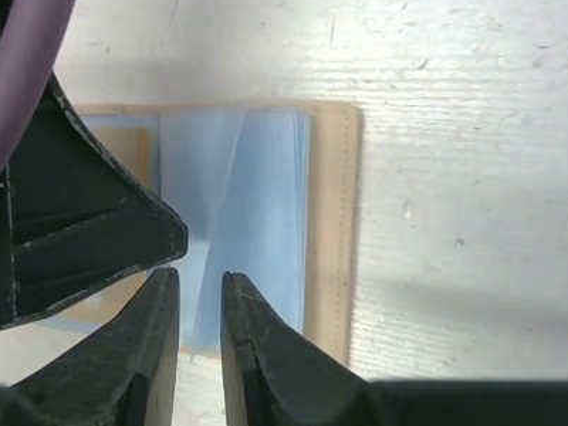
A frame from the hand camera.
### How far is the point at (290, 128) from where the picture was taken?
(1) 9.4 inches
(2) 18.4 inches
(1) 9.4 inches

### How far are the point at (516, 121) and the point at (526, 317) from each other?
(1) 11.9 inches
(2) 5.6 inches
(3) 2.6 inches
(3) 2.6 inches

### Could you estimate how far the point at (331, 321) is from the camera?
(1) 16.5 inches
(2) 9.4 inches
(2) 9.4 inches

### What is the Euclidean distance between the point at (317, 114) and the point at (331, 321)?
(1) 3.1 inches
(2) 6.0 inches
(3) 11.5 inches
(1) 3.1 inches

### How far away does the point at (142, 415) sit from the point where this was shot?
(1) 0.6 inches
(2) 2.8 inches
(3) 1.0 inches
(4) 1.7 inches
(2) 2.8 inches

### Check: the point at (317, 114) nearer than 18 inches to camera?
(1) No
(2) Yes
(2) Yes

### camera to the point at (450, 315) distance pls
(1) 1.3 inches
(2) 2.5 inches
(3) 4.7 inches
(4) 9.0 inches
(4) 9.0 inches

